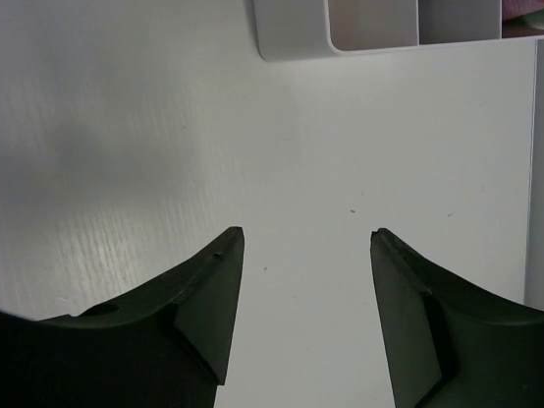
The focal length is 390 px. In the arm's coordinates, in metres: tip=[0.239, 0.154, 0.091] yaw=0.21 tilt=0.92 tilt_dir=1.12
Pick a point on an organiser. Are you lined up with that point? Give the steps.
Organiser: pixel (287, 5)
Going straight down, the gripper lands at: (189, 186)
Error right in the image ≈ 0.048 m
Error up in the image ≈ 0.105 m
Image right, in the arm's axes = (cos(yaw), sin(yaw)) = (cos(0.21), sin(0.21)) = (0.978, 0.208)
Image up, in the arm's axes = (-sin(yaw), cos(yaw)) = (-0.208, 0.978)
Move = error right × image right + error up × image up = 0.048 × (0.978, 0.208) + 0.105 × (-0.208, 0.978) = (0.025, 0.113) m
Target = tip + move = (0.239, 0.154) + (0.025, 0.113) = (0.264, 0.267) m
Distance to move = √(0.025² + 0.113²) = 0.116 m
Lined up (within 0.02 m)? 0.116 ≥ 0.02, so no
